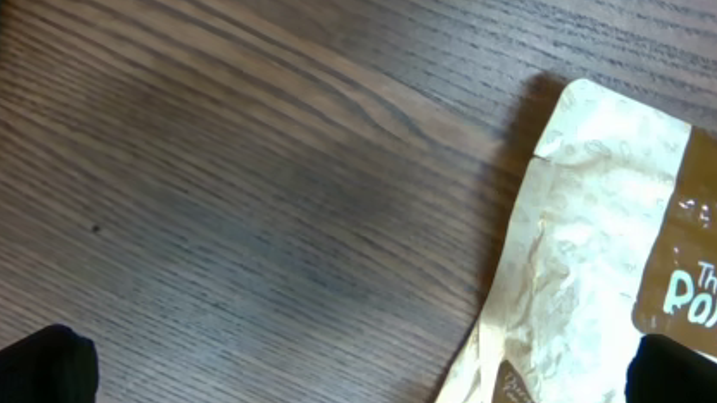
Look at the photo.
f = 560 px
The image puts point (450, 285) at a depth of 0.215 meters.
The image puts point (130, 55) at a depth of 0.195 meters.
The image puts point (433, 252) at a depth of 0.212 meters.
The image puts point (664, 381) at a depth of 0.088 meters.
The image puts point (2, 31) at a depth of 0.194 meters.
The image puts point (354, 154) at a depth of 0.203 meters.
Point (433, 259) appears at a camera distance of 0.213 meters.
